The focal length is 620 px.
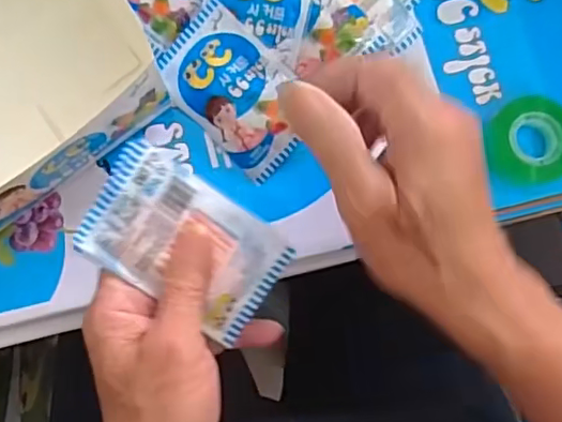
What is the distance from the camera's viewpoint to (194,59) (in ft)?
1.269

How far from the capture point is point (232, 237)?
327 millimetres

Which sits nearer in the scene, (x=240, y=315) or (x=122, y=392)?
(x=122, y=392)

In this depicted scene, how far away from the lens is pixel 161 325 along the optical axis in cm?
28.7

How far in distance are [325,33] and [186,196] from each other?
5.67 inches

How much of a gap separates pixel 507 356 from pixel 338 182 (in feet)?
0.349

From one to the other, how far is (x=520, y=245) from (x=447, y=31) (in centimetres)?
23.5

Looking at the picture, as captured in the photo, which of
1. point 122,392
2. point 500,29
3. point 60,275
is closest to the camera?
point 122,392

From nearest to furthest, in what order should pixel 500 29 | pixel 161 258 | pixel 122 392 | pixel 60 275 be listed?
pixel 122 392
pixel 161 258
pixel 60 275
pixel 500 29

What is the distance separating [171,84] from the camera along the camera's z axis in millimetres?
392

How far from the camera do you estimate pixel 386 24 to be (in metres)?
0.391

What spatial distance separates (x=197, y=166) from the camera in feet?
1.284

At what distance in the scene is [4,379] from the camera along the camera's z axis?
566mm

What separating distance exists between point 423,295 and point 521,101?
19.1 cm

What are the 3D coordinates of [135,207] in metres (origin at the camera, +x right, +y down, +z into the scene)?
(-0.075, -0.002, 0.310)

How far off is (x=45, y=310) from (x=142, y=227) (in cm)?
10.4

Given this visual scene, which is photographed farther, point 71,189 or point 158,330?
point 71,189

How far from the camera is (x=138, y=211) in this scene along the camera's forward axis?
310 millimetres

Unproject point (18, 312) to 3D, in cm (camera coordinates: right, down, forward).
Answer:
(-16.1, 6.2, 36.2)

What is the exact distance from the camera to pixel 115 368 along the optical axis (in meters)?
0.282

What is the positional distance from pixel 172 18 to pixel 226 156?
9.5 cm

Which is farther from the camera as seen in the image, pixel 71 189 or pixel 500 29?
pixel 500 29

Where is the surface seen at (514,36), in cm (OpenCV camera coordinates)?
(15.5, -11.8, 43.8)
